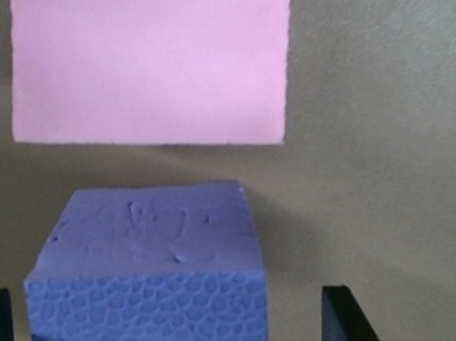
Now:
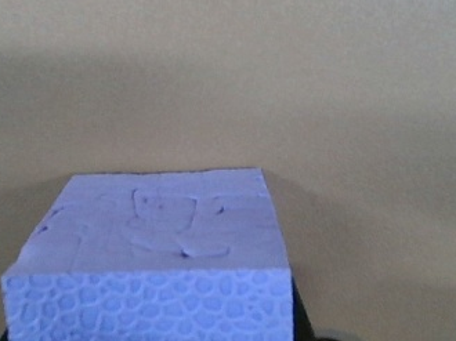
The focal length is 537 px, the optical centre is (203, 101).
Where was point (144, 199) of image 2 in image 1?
moved
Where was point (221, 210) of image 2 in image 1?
moved
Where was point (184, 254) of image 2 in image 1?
moved
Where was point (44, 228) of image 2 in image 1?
moved
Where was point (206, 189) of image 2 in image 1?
moved
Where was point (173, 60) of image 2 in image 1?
out of view
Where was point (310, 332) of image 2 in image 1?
on the gripper
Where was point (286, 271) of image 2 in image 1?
moved
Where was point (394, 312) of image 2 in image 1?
out of view
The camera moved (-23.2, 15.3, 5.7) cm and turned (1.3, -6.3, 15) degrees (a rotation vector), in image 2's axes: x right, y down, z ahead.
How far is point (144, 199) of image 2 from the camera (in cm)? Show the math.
Same point in image 1: it moved, so can't triangulate
Depth ≈ 14.8 cm
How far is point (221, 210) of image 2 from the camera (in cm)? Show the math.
Same point in image 1: it moved, so can't triangulate
Depth ≈ 13.9 cm
